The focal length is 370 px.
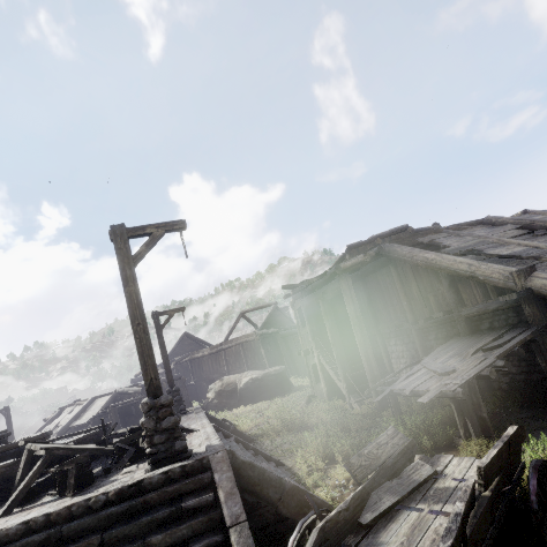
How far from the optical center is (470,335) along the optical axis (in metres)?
10.6

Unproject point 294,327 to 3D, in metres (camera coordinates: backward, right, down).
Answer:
(-38.61, 2.29, 5.84)

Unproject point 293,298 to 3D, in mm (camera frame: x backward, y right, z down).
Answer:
(-17852, 1000, 1294)

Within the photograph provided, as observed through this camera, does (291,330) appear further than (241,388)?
Yes

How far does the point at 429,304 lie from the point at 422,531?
9.25 meters

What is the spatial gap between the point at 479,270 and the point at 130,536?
9.77 m

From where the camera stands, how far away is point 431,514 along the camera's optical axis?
4170mm

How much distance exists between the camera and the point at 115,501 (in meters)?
5.59

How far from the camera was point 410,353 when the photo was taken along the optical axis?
45.0 ft

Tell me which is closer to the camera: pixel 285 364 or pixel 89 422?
pixel 89 422

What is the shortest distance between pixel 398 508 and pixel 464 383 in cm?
388

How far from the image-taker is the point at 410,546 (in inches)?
147

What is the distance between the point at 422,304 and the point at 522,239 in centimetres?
385

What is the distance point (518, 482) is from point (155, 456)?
18.3ft

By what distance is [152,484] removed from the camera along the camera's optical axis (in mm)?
5763

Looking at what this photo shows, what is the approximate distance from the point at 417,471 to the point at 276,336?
98.4ft

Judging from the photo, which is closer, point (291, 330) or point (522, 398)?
point (522, 398)

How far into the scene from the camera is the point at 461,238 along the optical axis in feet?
43.3

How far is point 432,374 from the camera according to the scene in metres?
8.87

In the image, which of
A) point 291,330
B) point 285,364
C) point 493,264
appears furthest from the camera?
point 291,330

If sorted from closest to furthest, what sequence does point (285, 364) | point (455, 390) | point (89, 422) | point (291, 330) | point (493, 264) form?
point (455, 390), point (493, 264), point (89, 422), point (285, 364), point (291, 330)

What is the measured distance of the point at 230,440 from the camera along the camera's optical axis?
9.22 meters

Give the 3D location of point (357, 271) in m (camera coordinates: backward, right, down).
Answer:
(-16.28, 3.71, 0.01)
